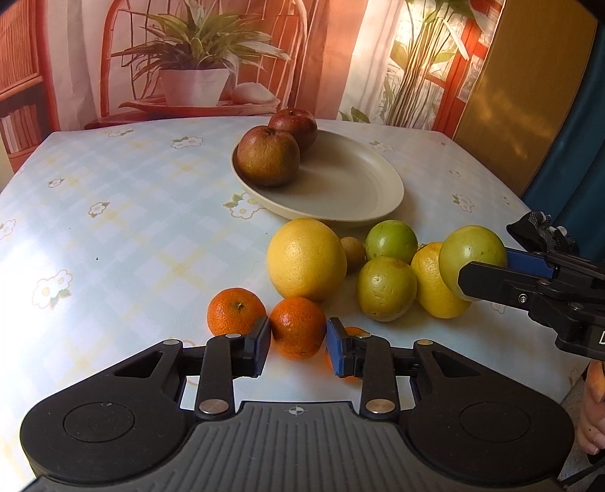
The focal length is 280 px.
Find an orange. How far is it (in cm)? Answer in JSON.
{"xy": [234, 310], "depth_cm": 16.3}
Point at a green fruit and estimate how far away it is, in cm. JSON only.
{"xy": [389, 238], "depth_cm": 21.5}
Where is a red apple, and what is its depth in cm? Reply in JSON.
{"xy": [297, 122], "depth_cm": 30.0}
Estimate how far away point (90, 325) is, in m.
0.163
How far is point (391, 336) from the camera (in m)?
0.199
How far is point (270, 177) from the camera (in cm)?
27.3
